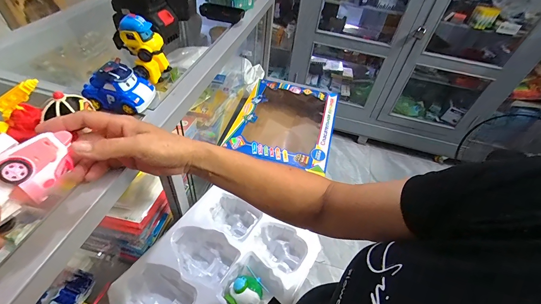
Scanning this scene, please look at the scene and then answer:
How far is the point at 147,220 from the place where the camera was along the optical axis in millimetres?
561

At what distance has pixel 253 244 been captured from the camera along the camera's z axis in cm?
58.6

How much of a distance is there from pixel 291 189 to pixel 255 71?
848 millimetres

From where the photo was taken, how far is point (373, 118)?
183.8cm

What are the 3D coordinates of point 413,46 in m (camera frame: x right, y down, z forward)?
(0.796, -0.589, 1.478)

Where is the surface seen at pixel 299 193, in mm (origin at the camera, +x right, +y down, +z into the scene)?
(41, 59, 370)

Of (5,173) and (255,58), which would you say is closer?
(5,173)

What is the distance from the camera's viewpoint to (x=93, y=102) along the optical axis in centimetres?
39.9

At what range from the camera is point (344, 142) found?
1.97m

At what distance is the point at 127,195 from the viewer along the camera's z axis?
1.890 ft

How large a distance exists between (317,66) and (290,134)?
126.6 cm

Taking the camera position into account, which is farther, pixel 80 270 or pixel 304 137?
pixel 304 137

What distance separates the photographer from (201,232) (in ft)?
1.93

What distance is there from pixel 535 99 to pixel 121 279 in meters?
2.16

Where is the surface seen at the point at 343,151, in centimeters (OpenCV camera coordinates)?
(53.3, -0.1, 192.6)

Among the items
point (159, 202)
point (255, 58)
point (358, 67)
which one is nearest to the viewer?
point (159, 202)

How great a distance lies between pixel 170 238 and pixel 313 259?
0.30m

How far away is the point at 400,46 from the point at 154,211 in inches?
58.74

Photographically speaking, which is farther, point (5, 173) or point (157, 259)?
point (157, 259)

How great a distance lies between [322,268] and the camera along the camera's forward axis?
1337 mm

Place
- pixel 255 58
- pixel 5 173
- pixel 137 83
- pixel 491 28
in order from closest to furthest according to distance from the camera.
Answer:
pixel 5 173, pixel 137 83, pixel 255 58, pixel 491 28

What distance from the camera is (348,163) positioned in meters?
1.88

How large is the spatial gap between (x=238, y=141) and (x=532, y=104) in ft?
5.97
